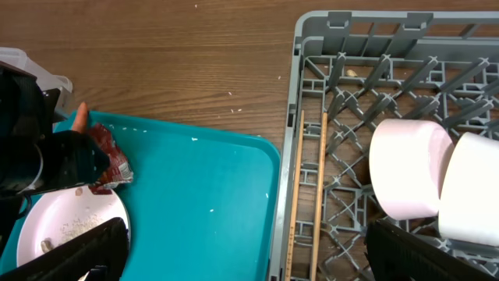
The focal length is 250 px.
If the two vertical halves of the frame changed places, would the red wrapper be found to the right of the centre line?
yes
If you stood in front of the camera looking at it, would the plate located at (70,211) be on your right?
yes
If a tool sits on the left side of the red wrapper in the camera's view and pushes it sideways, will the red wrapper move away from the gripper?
no
